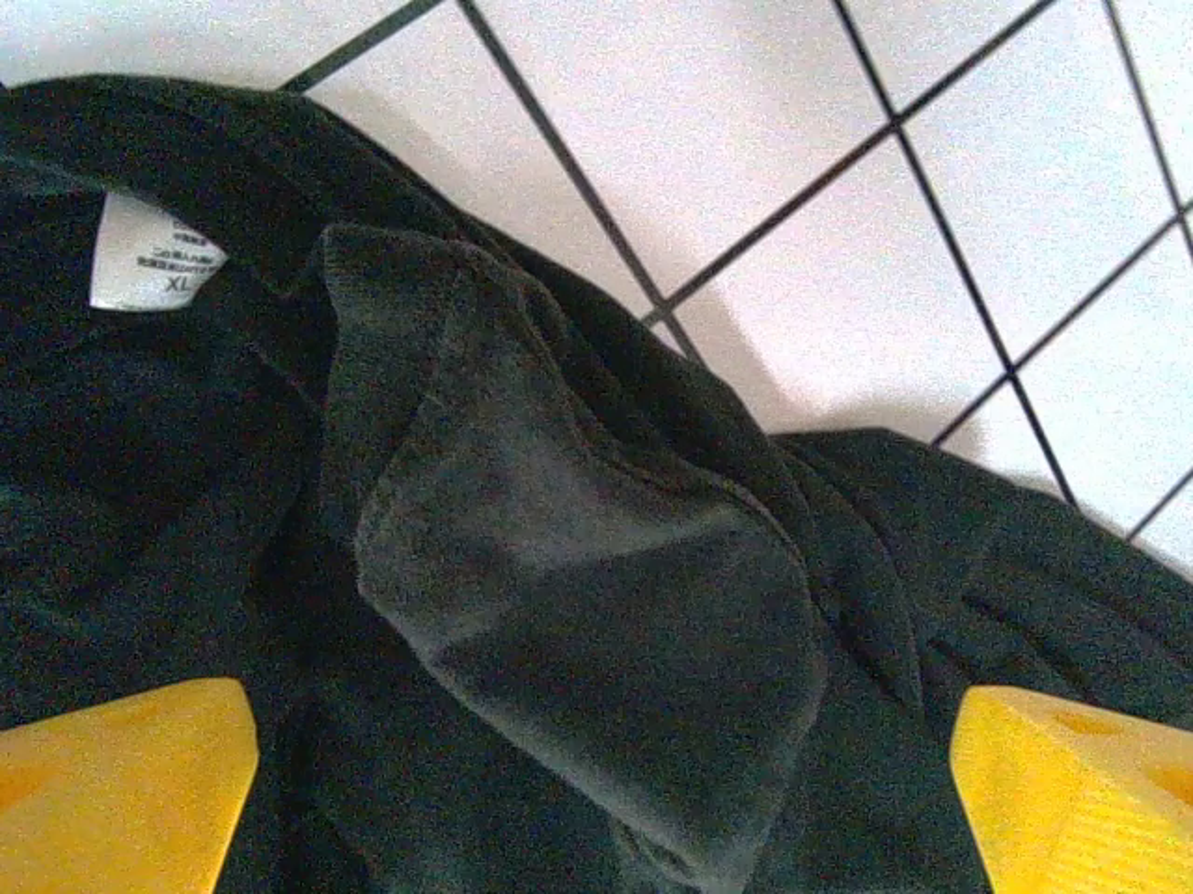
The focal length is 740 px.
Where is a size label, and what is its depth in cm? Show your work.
Pixel: (151, 265)
Opposite edges: (151, 310), (165, 215)
Apparent size = √((165 − 151)² + (310 − 215)²) = 96 px
Actual size ≈ 2.0 cm
Distance from the camera = focal length × actual size ÷ apparent size = 740 × 2.0 ÷ 96 = 15.4 cm
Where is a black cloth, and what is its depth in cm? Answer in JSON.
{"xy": [660, 647], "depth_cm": 16.6}
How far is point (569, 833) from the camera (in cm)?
18.7
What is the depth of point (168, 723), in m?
0.077
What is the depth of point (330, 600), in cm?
16.8
